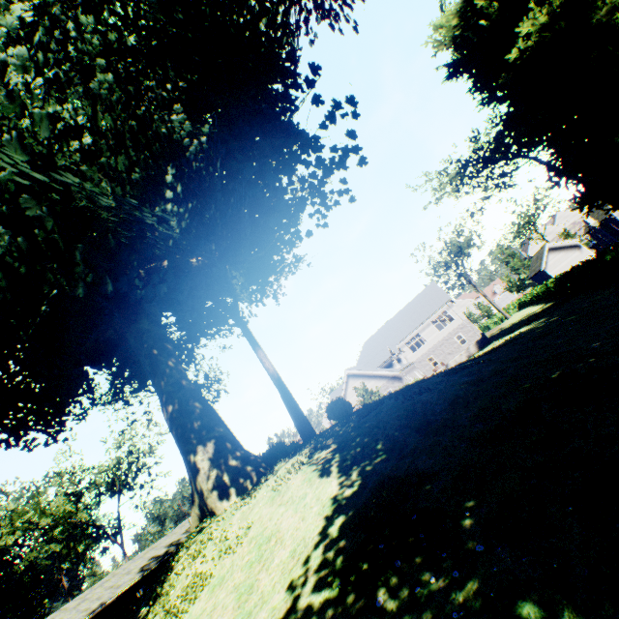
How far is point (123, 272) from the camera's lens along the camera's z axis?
14055mm

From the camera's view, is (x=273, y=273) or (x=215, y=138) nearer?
(x=215, y=138)

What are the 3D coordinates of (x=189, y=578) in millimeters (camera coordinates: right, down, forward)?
(-3492, 7812, 8977)

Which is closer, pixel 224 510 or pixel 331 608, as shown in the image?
pixel 331 608

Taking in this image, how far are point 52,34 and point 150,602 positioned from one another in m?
18.0

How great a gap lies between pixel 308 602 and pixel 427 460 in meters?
3.42

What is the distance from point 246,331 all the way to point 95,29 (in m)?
14.5

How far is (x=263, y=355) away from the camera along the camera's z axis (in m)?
18.9

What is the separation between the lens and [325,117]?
524 inches

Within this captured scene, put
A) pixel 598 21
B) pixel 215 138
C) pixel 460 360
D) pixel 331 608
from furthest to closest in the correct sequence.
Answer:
pixel 460 360
pixel 598 21
pixel 215 138
pixel 331 608

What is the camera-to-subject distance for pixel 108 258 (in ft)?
57.2

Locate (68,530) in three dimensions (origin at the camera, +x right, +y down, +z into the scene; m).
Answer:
(-54.29, 49.72, 69.62)

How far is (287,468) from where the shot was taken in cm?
1151

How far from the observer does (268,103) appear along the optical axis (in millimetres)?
12234

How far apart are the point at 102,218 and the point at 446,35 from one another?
30.4 metres

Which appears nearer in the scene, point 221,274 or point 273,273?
point 221,274

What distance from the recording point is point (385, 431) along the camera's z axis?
9398 millimetres

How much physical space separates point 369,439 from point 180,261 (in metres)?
11.8

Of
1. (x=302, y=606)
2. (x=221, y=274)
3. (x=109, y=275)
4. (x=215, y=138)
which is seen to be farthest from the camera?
(x=109, y=275)

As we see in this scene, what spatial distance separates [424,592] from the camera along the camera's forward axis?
3.48 metres

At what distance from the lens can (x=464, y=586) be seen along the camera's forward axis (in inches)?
126

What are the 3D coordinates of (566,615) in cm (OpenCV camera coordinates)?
(199, 237, 240)

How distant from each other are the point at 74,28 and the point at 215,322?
2489cm
